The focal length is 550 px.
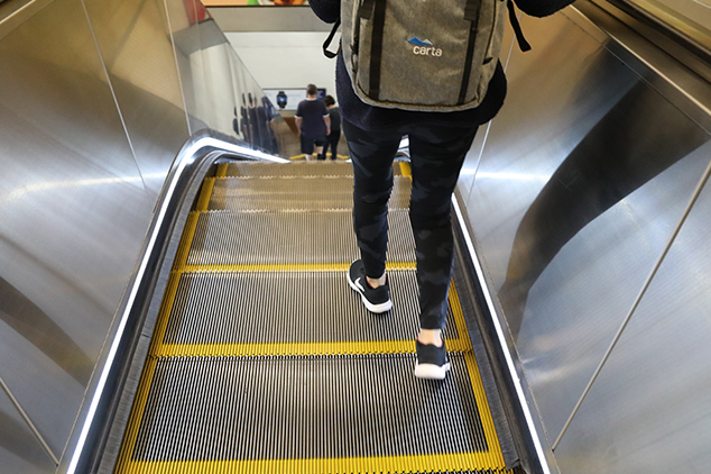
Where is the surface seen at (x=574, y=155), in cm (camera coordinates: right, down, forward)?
(76, -28, 190)

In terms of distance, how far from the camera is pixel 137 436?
2124 millimetres

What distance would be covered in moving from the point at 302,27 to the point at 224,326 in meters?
11.1

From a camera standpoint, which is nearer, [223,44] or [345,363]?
[345,363]

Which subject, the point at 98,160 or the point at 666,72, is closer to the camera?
the point at 666,72

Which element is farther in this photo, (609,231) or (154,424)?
(154,424)

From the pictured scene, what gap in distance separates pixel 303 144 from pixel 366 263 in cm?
803

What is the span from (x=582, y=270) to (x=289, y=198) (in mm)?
2571

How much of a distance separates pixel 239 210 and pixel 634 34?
103 inches

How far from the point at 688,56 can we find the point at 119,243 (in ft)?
7.18

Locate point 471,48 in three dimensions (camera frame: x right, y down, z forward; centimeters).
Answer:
(30, -49, 140)

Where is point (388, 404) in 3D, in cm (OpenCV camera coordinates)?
(14, 69, 228)

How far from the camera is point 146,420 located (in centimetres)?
218

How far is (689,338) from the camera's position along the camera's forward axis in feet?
3.99

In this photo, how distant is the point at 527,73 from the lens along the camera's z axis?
2411mm

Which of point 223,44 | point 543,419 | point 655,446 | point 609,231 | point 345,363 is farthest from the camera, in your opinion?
point 223,44

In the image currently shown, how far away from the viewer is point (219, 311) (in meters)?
2.71

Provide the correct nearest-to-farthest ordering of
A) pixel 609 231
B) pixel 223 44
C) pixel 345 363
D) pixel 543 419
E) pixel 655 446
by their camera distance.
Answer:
pixel 655 446 → pixel 609 231 → pixel 543 419 → pixel 345 363 → pixel 223 44

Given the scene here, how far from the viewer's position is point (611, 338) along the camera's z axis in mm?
1547

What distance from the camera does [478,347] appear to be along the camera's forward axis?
96.8 inches

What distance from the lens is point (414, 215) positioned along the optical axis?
209cm

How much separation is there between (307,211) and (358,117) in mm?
1846

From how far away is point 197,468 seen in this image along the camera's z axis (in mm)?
2051
